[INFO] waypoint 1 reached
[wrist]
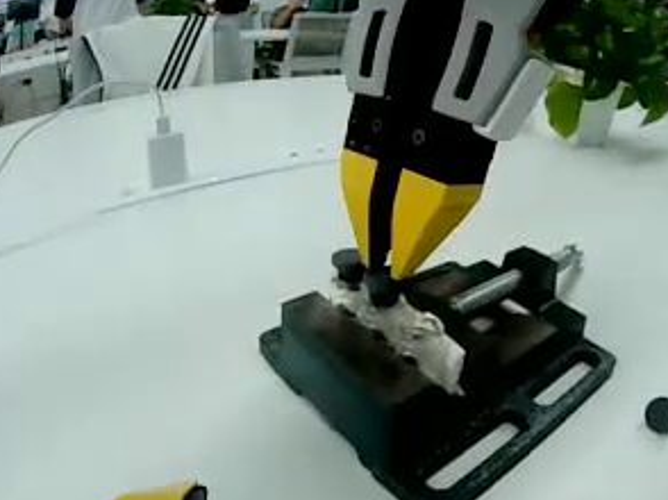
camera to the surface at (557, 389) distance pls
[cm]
21.6

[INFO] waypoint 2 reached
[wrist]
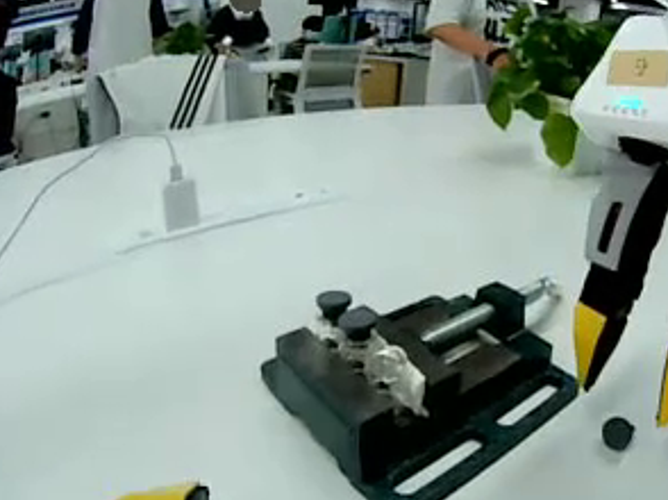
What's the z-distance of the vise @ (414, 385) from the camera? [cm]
21.3

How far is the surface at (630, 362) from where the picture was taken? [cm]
27.8

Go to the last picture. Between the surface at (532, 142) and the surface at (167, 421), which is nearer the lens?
surface at (167, 421)

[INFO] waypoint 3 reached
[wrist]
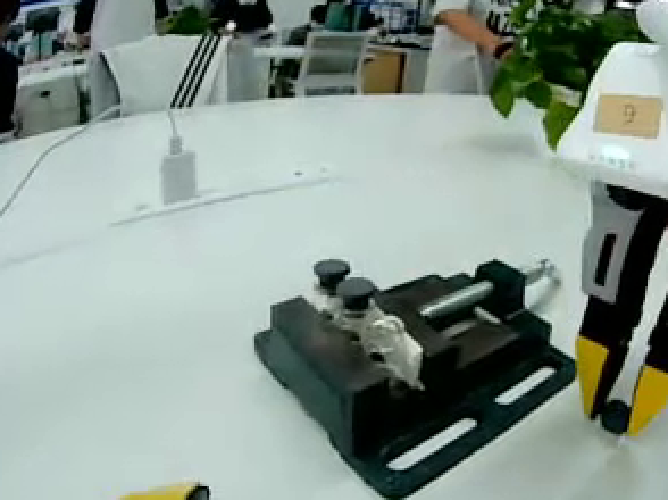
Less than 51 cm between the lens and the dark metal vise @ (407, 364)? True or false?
True

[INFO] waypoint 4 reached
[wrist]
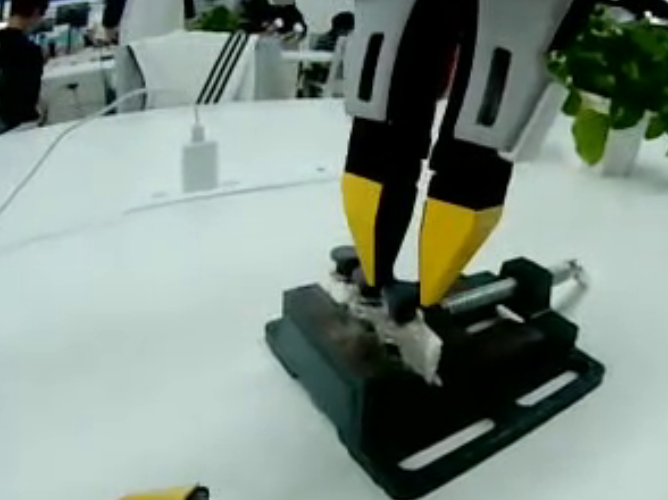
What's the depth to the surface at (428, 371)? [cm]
19.8

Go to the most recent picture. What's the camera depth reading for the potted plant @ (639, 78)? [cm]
59.7

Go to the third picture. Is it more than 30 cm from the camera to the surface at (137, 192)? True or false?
True

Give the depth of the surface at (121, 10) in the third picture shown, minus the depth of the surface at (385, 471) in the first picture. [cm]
175.8

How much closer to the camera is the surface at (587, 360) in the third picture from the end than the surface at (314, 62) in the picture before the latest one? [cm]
289.5

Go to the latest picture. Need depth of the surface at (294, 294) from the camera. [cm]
23.5

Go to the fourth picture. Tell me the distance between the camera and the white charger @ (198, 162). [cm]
48.0

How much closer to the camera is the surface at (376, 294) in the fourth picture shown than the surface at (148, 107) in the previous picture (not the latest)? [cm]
83.6

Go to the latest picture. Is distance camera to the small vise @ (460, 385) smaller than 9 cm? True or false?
False

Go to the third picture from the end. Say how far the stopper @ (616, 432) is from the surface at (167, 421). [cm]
25.1

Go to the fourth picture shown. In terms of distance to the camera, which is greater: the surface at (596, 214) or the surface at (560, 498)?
surface at (596, 214)

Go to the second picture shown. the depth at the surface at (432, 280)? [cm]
39.6

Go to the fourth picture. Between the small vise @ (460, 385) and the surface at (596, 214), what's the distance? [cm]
40.1

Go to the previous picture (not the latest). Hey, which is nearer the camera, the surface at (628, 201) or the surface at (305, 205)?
surface at (628, 201)

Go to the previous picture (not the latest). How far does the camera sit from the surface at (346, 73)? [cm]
326.6

